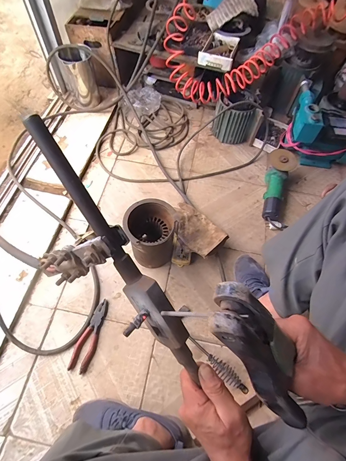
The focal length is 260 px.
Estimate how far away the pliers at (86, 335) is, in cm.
70.7
